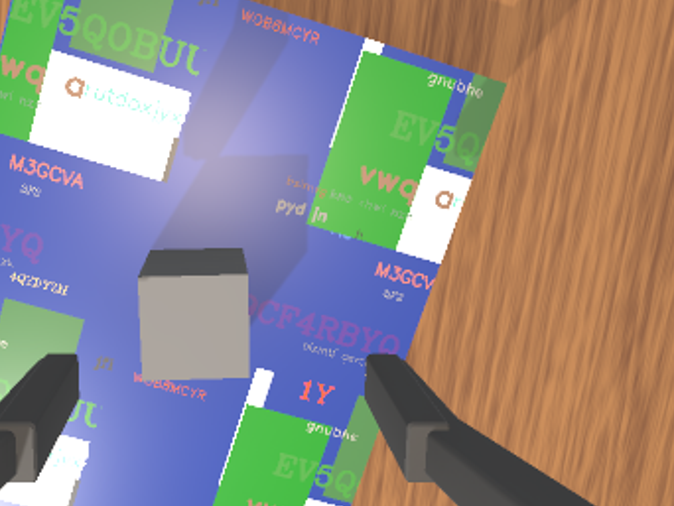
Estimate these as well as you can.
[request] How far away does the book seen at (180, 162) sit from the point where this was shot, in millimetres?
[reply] It's roughly 168 millimetres from the lens.
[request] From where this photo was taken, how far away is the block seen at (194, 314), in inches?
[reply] The block seen at (194, 314) sits about 5.9 inches away.
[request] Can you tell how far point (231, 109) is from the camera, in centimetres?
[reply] Maybe 16.8 centimetres.
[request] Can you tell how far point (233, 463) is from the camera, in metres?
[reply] About 0.198 metres from the camera.
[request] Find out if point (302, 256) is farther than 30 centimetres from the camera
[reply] no
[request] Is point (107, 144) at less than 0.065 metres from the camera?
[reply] no
